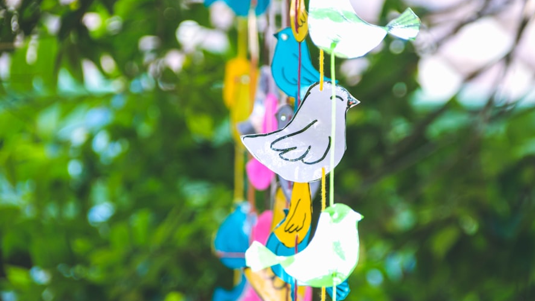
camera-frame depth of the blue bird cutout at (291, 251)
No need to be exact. It's 61 cm away.
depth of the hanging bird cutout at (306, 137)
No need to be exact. It's 56 cm away.
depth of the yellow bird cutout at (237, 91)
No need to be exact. It's 85 cm away.
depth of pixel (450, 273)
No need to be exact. It's 123 cm away.
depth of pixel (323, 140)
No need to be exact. It's 56 cm away.
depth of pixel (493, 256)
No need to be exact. It's 122 cm away.
